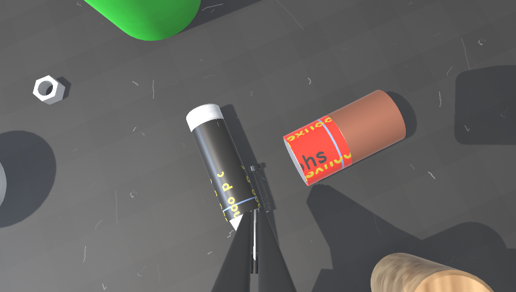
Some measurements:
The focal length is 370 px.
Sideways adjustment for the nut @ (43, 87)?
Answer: Left: 11.7 cm.
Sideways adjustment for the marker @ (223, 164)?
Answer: Left: 1.5 cm.
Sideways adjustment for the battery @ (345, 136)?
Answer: Right: 3.9 cm.
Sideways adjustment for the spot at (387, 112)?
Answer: Right: 5.8 cm.
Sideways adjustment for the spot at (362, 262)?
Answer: Right: 5.1 cm.
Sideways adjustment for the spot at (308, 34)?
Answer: Right: 2.8 cm.
